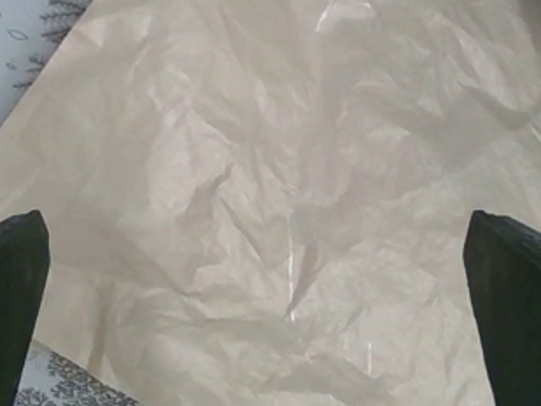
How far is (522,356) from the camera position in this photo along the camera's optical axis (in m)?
0.120

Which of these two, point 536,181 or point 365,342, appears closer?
point 365,342

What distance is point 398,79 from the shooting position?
1.362 feet

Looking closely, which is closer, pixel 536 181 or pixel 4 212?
pixel 4 212

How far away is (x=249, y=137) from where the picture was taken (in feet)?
1.266

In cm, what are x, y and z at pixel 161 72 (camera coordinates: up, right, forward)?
(6.4, -5.3, 36.4)

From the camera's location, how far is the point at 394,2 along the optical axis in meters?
0.423

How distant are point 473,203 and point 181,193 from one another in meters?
0.158

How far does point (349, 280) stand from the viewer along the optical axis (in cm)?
38.5

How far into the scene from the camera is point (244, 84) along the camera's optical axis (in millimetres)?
387

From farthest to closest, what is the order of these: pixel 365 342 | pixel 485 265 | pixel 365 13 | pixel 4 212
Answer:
1. pixel 365 13
2. pixel 365 342
3. pixel 4 212
4. pixel 485 265

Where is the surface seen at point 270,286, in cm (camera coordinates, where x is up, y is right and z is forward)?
(-4.0, 0.0, 37.5)

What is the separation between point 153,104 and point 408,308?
0.539 feet

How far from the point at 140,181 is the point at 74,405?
0.348 ft

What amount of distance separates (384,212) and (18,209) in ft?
0.600

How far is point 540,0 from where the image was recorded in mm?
447

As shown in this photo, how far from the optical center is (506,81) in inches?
16.93

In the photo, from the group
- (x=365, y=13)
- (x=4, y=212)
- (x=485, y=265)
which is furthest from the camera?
(x=365, y=13)

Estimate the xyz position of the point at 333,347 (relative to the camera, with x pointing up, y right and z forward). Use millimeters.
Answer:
(-70, 31, 375)

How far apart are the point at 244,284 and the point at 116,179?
0.080 metres

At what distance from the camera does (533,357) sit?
0.115 metres

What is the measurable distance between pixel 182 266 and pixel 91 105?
89mm

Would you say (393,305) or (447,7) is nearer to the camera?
(393,305)
